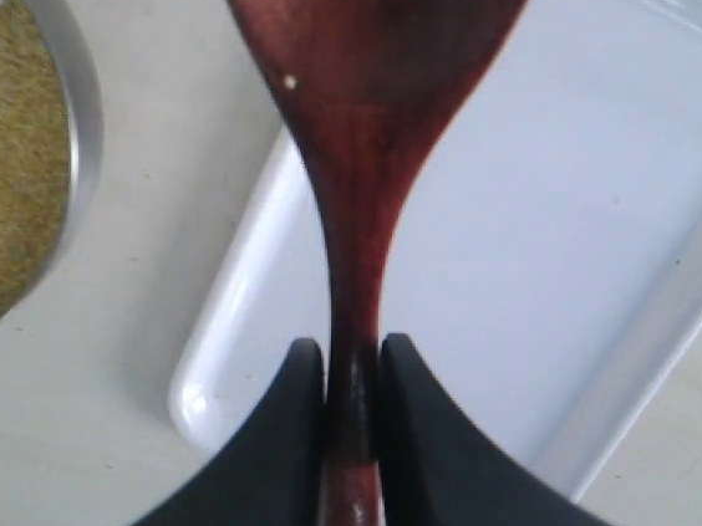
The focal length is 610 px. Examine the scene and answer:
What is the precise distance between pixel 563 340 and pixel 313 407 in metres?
0.208

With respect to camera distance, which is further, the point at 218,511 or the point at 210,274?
the point at 210,274

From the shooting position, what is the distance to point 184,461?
0.953ft

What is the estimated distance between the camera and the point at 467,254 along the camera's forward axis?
261 millimetres

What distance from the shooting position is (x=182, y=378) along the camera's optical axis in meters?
0.270

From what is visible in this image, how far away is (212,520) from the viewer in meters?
0.064

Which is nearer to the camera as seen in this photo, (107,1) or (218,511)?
(218,511)

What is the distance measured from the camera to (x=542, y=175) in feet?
0.825

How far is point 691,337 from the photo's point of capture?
0.284m

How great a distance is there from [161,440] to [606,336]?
20.6cm

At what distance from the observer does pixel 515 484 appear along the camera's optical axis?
0.074 m

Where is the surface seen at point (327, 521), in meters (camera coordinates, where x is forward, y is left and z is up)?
(0.110, 0.004, -0.045)

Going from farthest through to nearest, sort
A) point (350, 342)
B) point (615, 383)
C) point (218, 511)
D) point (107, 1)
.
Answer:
point (615, 383) → point (107, 1) → point (350, 342) → point (218, 511)

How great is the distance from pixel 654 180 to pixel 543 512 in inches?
8.81

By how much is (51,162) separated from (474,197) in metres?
0.157

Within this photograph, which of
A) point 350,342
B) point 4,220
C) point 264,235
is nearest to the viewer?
point 350,342

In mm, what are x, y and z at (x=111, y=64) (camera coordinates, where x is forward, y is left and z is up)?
(224, 89, 74)

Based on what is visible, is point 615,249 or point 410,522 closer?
point 410,522

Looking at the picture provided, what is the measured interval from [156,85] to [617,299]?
213 millimetres

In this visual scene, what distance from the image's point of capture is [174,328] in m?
0.264

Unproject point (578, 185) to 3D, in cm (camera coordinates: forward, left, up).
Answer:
(25.4, -9.4, 3.2)

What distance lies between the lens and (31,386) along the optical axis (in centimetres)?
27.0

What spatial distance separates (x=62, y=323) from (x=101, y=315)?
0.054 feet
